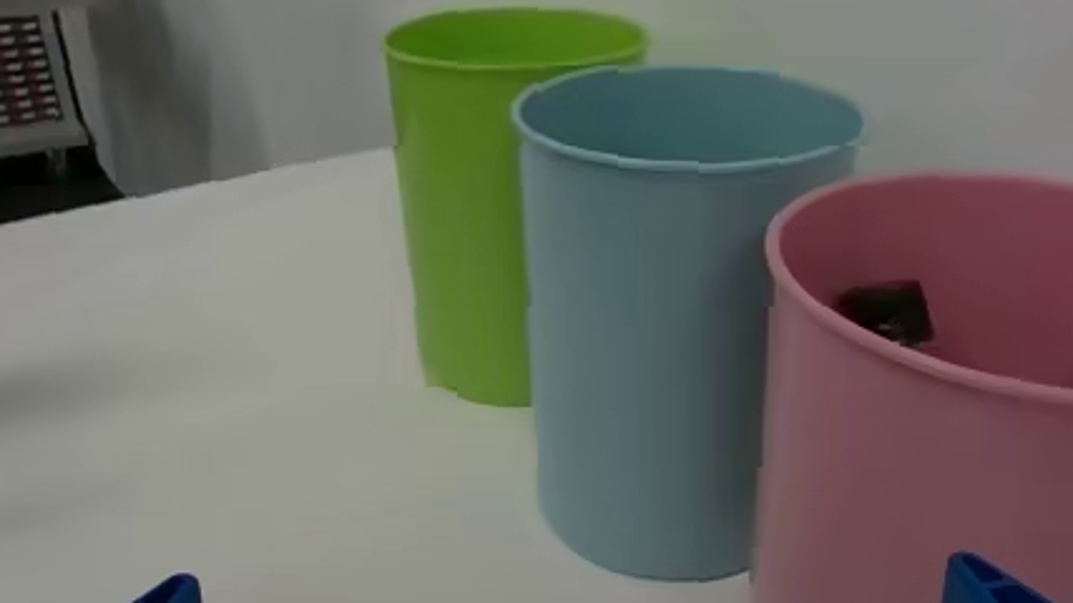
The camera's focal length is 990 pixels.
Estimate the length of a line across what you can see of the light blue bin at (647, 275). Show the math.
Physical span: about 26.7 cm
Edge pixels: (688, 69), (688, 579)
Apparent span = 579 - 69 = 510 px
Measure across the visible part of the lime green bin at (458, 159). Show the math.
Physical span: about 23.8 cm
Edge pixels: (417, 339), (527, 8)
Apparent span = sqrt((527 - 417)^2 + (339 - 8)^2) = 349 px
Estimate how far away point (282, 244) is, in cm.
86.3
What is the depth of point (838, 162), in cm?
41.3
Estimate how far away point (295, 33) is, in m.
1.303
